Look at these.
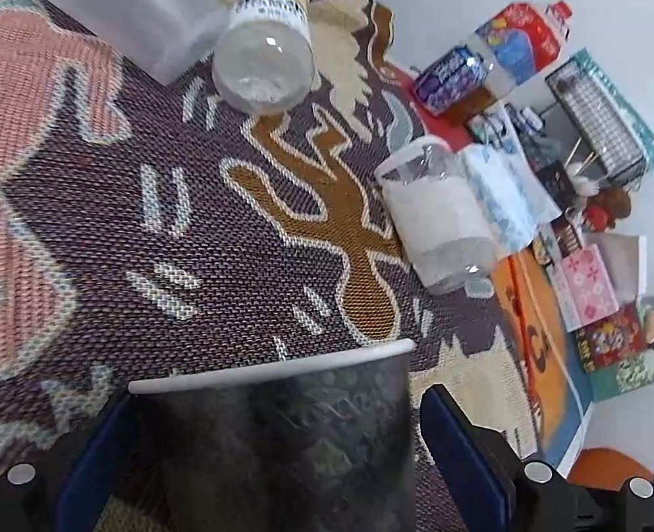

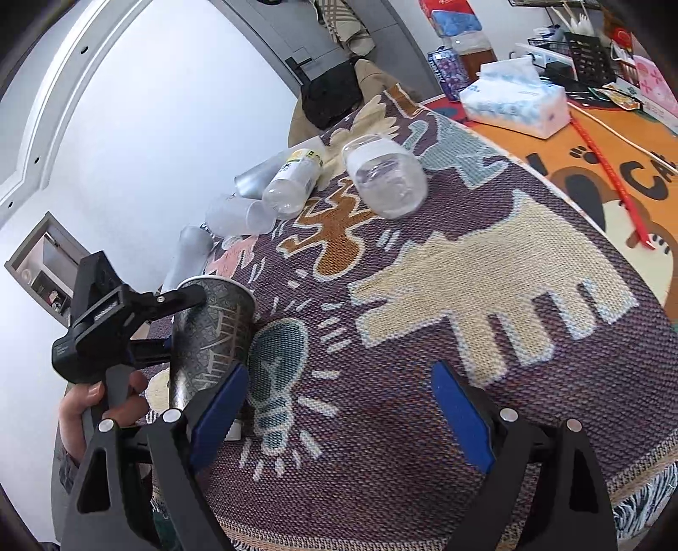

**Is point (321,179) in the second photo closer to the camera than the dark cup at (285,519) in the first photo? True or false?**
False.

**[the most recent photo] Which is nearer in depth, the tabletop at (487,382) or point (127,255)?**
The tabletop at (487,382).

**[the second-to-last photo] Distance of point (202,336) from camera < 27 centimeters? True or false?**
True.

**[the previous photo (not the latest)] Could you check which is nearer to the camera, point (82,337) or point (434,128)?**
Point (82,337).

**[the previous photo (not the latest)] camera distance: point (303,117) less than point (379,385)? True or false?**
False.

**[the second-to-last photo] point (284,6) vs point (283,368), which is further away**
Point (284,6).

